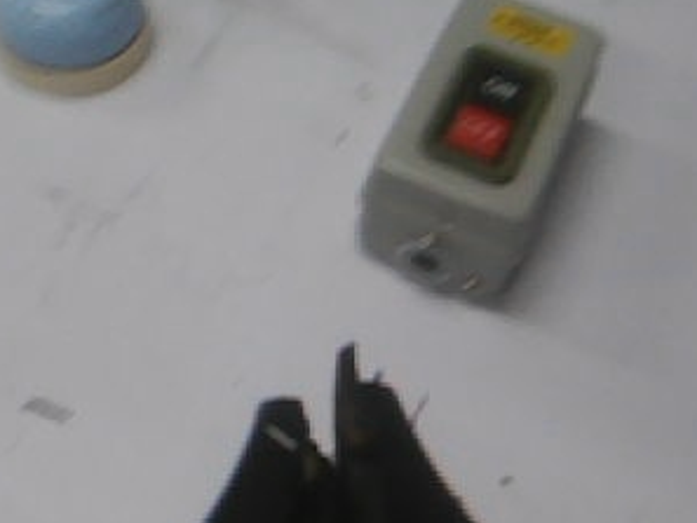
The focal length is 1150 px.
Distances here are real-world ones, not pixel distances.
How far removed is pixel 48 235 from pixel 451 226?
0.463 ft

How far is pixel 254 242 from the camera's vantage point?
41.1cm

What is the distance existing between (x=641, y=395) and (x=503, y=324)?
5.1 centimetres

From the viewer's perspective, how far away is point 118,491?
35.7 centimetres

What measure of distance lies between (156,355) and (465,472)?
107 millimetres

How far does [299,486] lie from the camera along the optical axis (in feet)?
0.309

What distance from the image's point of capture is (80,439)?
0.364 m

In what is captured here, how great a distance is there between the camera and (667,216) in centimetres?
44.1

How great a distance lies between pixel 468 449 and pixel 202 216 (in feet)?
0.405

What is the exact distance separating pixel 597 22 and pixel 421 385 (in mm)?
195

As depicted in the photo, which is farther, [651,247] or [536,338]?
[651,247]

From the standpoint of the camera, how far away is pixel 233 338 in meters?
0.390

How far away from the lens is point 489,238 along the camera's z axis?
37.7 centimetres

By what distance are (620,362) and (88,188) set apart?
0.197 m

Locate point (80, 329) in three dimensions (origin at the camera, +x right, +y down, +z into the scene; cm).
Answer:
(-8.9, 2.2, 38.4)

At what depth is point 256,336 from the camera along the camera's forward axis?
391mm

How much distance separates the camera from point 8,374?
373 mm

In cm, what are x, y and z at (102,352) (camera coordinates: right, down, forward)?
(-8.1, 3.0, 38.1)

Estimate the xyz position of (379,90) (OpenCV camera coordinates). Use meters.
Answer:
(0.012, -0.068, 0.458)
